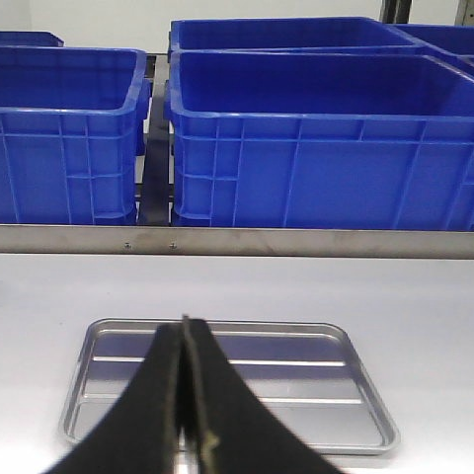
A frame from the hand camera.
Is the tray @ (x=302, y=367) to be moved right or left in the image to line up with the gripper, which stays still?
left

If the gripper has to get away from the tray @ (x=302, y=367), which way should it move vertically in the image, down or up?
up

